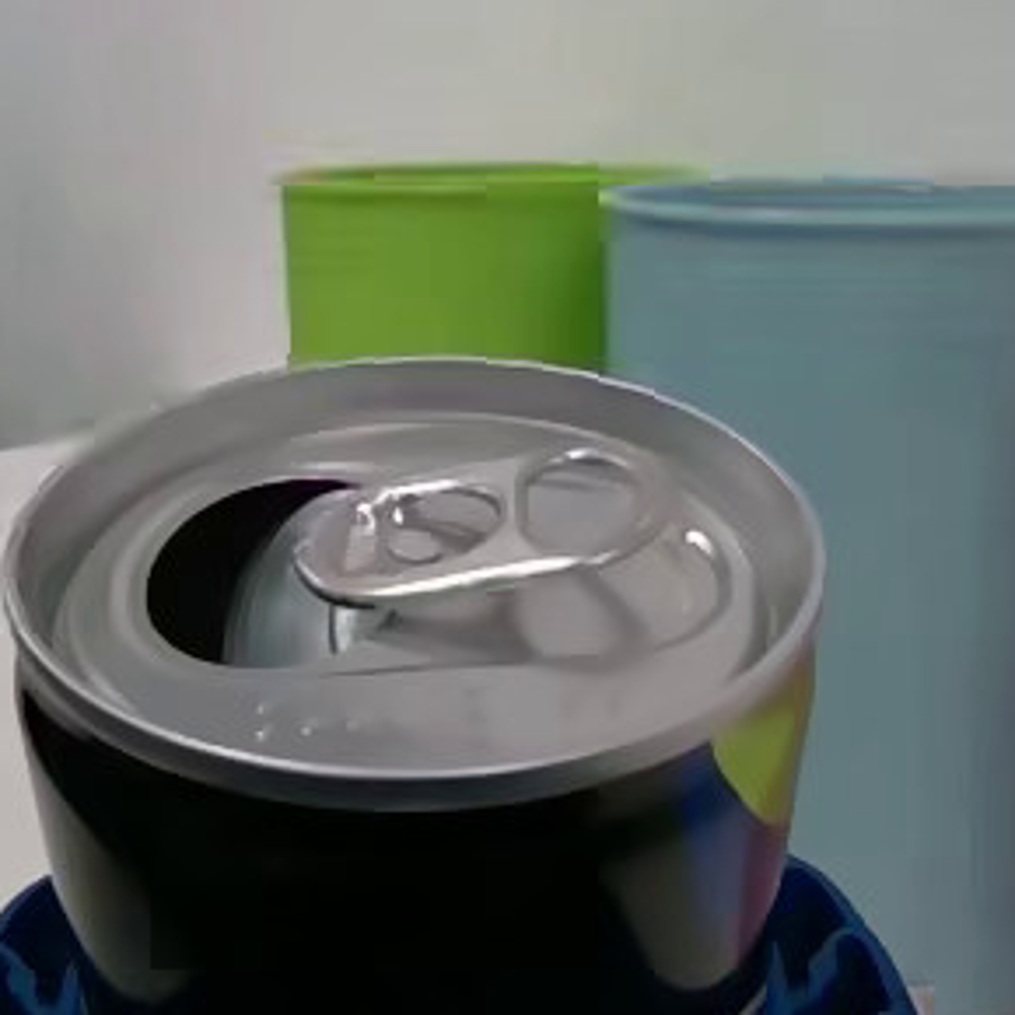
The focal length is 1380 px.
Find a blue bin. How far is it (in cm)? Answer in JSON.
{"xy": [974, 428], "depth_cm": 33.6}
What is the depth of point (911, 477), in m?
0.342
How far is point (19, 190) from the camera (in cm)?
126.2
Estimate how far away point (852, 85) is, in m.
0.578
